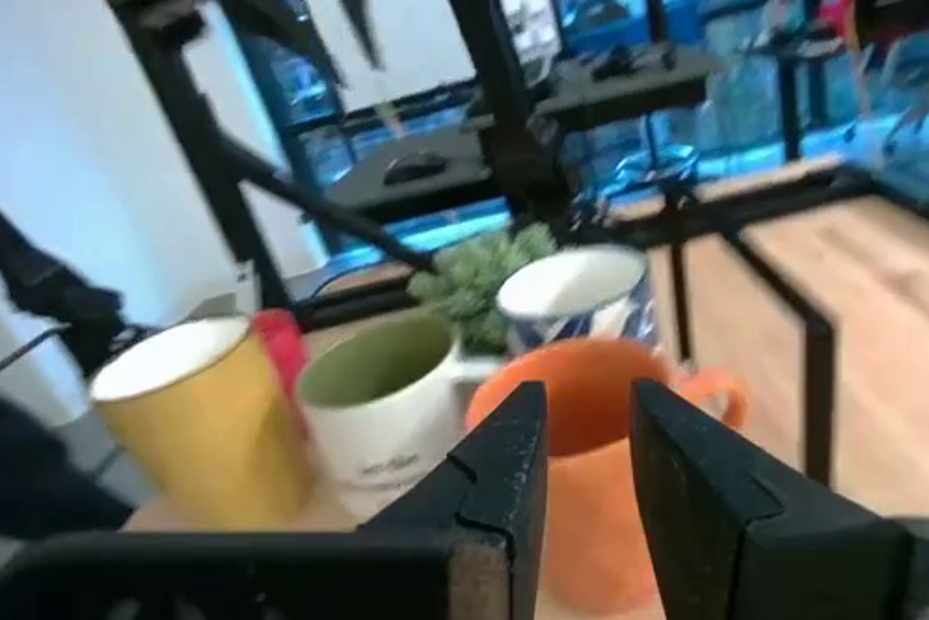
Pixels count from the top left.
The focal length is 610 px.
> Where's the orange mug relative to the claw, left or right?
A) right
B) left
A
> Along the approach axis only, how far from the fingertips to the orange mug?
A) 9.5 cm
B) 5.4 cm
A
> Is the handle at 712,382 within a radius of 30 cm around the gripper fingertips?
A) No
B) Yes
B
> In this camera frame, is the orange mug above or below where the gripper is pointing, i.e. should it move up or down?
A) down
B) up
A
